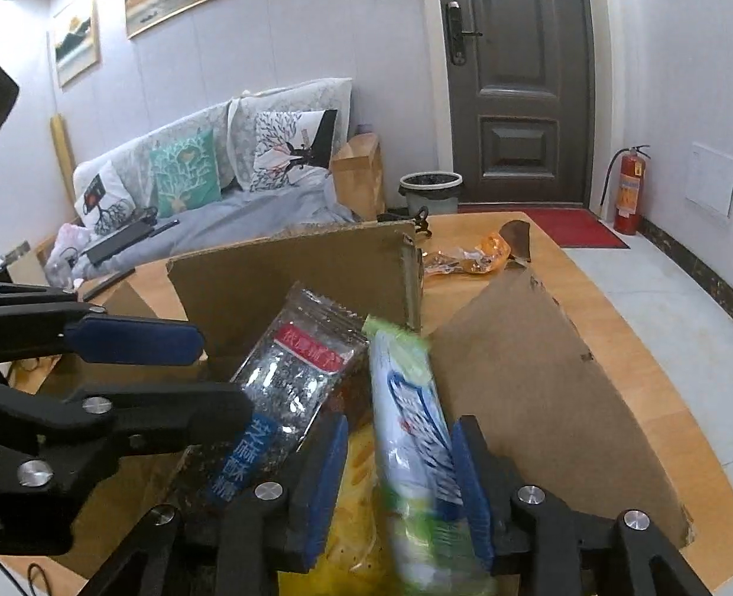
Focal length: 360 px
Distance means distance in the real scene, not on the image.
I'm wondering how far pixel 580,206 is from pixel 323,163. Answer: 1.62 metres.
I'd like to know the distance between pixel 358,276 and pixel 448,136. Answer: 1.75 metres.
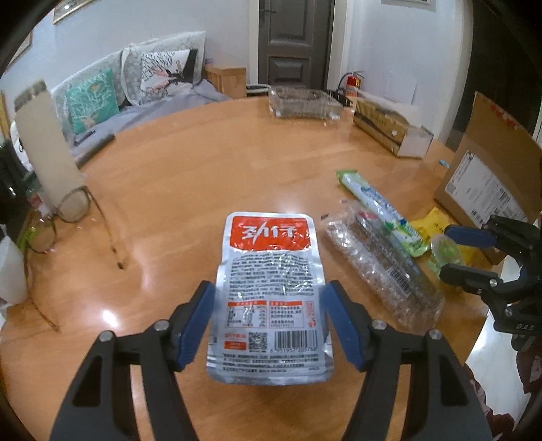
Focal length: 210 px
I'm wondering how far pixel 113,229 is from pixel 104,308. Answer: 0.10 metres.
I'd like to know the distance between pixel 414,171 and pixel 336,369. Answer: 0.34 metres.
